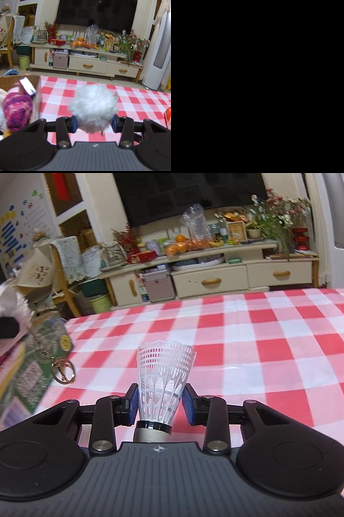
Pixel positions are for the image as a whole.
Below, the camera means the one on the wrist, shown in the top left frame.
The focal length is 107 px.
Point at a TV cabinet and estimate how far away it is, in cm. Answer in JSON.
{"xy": [87, 64], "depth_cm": 135.2}
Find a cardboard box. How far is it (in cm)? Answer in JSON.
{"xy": [37, 87], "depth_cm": 26.4}
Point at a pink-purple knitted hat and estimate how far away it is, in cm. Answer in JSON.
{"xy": [17, 109], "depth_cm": 13.9}
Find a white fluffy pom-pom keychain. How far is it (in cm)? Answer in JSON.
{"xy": [93, 109], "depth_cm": 11.4}
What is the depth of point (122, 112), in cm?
39.4
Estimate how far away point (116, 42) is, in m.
1.443
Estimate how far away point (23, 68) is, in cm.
128.8
